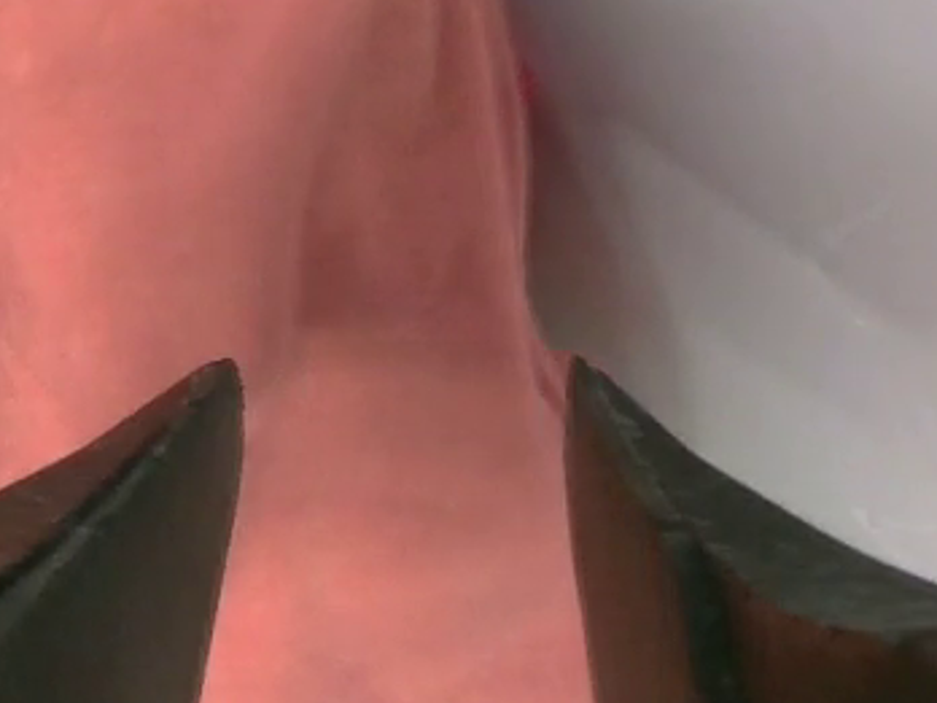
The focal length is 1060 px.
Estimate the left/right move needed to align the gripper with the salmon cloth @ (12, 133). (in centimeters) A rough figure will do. left: 6 centimeters
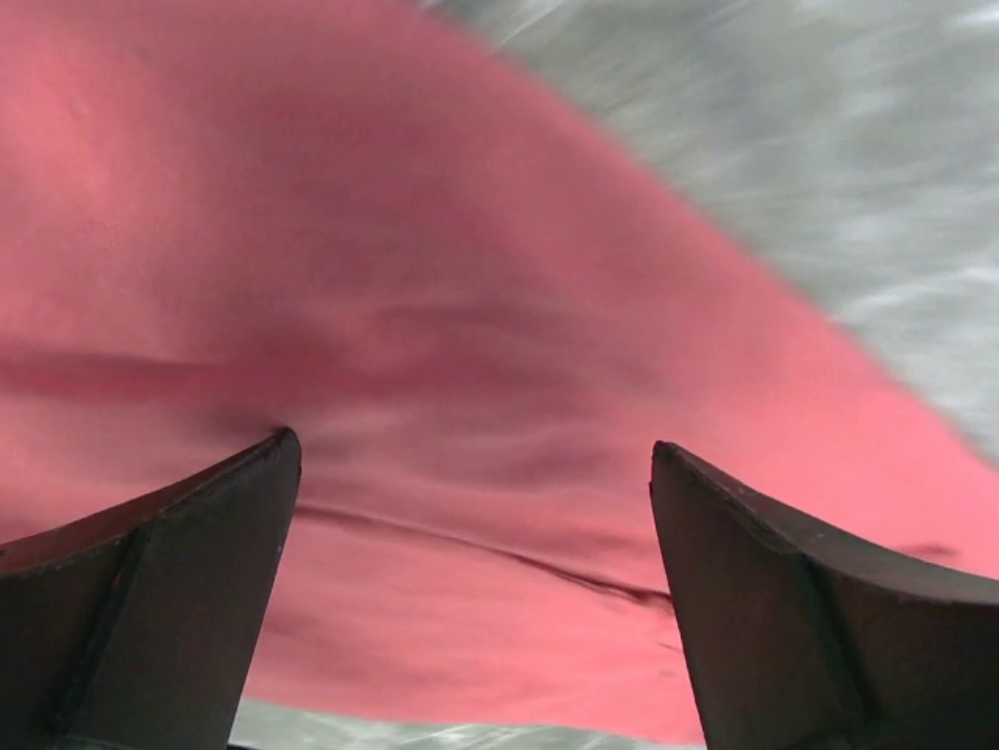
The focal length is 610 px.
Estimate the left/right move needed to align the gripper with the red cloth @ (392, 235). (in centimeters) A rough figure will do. left: 2 centimeters
